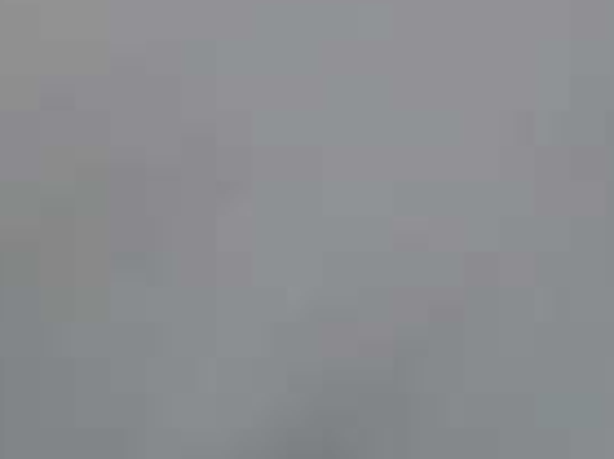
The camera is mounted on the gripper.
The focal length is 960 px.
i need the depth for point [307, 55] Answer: 25.1 cm.
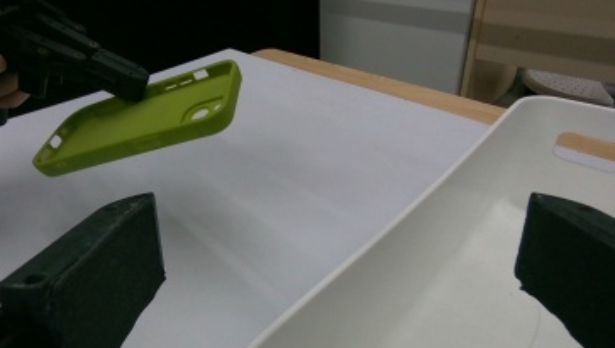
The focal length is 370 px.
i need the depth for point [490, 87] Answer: 170.2 cm.
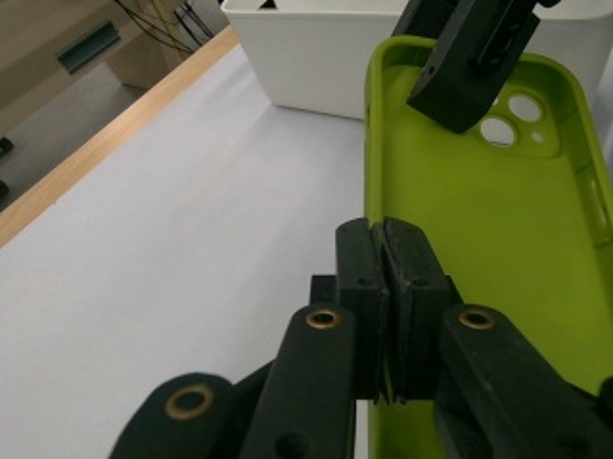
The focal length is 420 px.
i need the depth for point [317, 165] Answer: 32.5 cm.
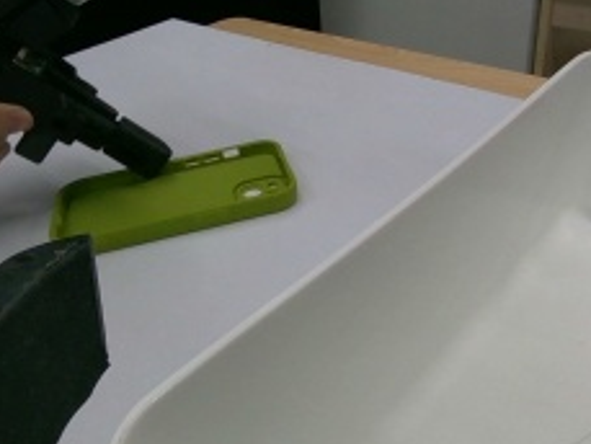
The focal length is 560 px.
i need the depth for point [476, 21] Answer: 148.1 cm.
